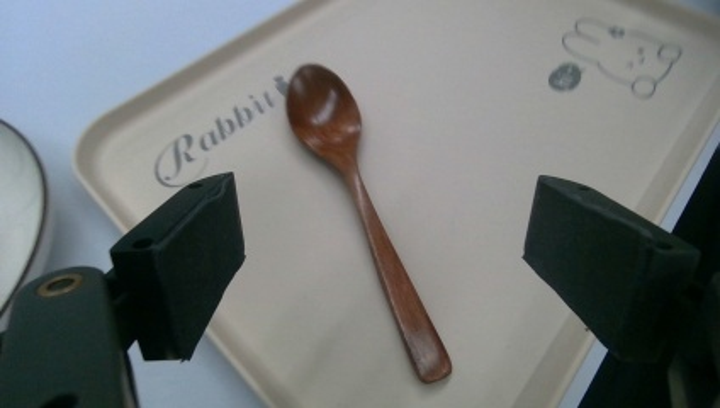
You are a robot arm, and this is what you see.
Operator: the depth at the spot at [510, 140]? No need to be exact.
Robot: 9 in.
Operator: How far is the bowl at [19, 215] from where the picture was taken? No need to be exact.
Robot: 7 in.
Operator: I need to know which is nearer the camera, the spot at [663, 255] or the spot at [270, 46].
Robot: The spot at [663, 255].
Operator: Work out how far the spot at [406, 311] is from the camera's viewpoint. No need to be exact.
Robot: 7 in.
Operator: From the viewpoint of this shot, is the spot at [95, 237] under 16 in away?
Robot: Yes.
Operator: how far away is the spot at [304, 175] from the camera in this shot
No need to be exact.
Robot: 8 in.
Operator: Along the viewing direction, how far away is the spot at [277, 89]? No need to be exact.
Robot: 10 in.
